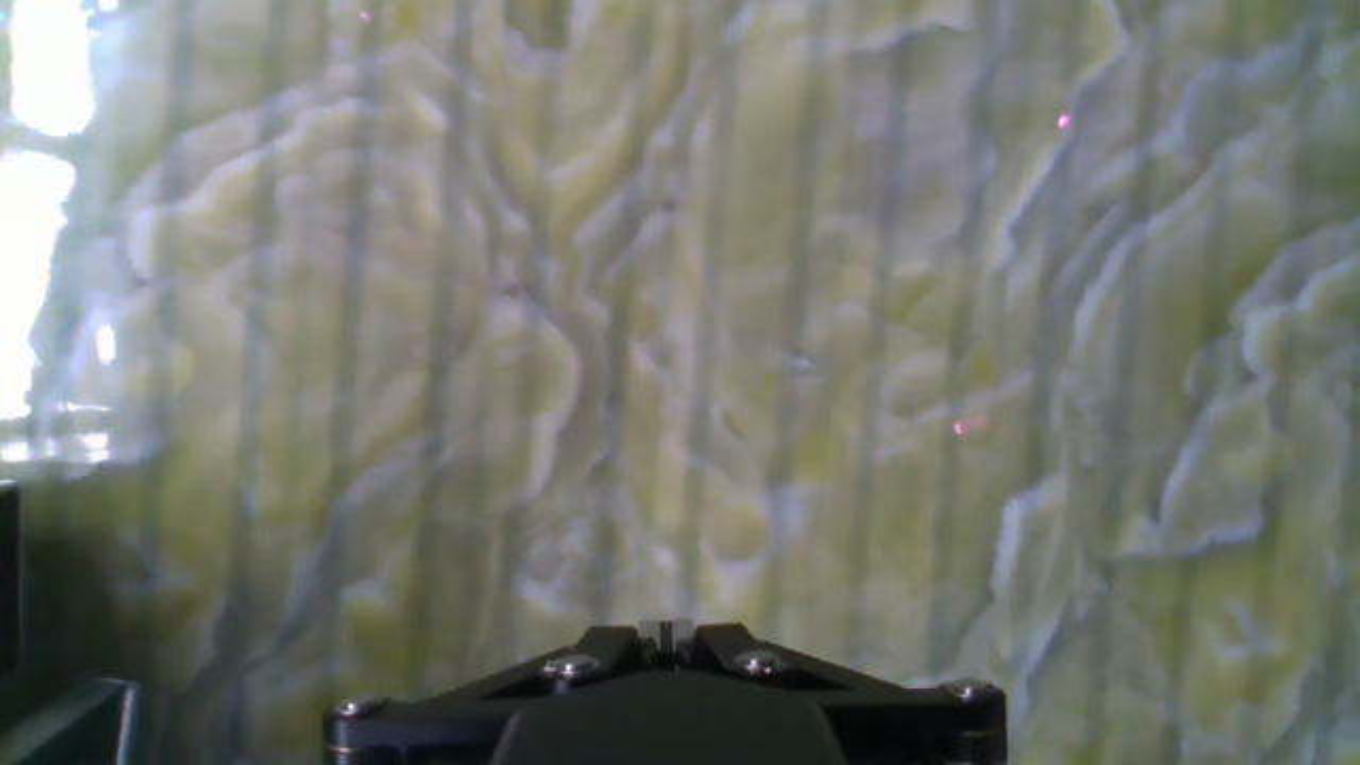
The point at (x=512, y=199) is zero centimetres above the table.
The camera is forty-four centimetres above the table.
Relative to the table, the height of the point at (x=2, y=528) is four centimetres.
